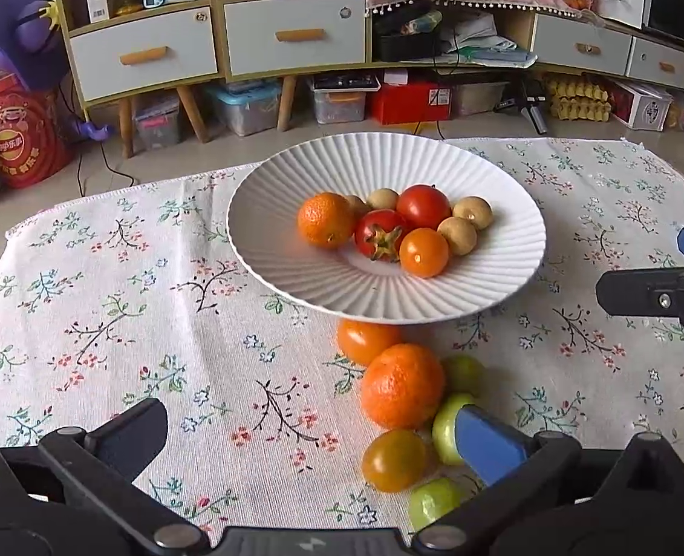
Looking at this photo, what's the depth of the orange mandarin near <401, 385>?
199 millimetres
What's the z-distance of the ribbed white plate near <385, 299> from the camera?
250 millimetres
I want to know how far the orange mandarin near <401, 385> is from the ribbed white plate near <385, 299>.
63 millimetres
Let me check the distance from the spot at pixel <596, 79> to the spot at pixel <358, 243>.
1619 millimetres
Give me the depth of the spot at pixel <235, 376>.
242 millimetres
How far into the scene is the spot at pixel <365, 469>, counting from the camera?
188 millimetres
From where this photo was taken, how far away is the spot at pixel <596, 79>?
1380 millimetres
